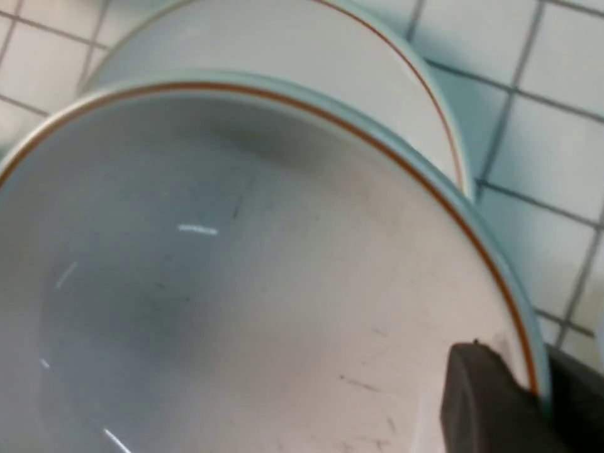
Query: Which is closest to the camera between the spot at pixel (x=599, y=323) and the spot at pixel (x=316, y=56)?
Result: spot at pixel (x=599, y=323)
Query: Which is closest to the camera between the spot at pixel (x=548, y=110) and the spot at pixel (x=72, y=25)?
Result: spot at pixel (x=548, y=110)
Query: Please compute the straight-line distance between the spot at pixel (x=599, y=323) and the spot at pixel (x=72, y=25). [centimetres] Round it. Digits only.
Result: 26
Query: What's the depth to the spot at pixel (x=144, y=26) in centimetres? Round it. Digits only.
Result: 25
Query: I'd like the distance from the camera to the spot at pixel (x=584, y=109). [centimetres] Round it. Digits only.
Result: 23
